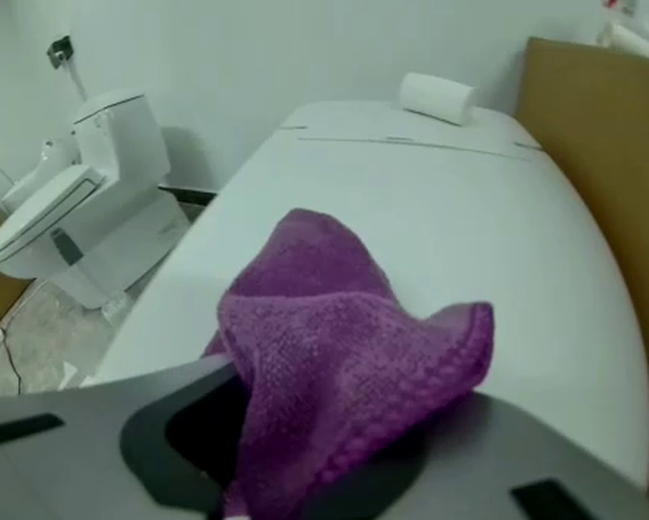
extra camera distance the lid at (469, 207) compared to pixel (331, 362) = 11.8 cm
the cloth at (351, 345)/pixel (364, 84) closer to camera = The cloth at (351, 345)
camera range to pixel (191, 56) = 50.4 cm
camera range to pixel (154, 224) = 74.2 cm
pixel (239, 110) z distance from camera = 62.5 cm
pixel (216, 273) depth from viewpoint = 15.6 cm
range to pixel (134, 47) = 48.2 cm
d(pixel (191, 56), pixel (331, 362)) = 90.0 cm
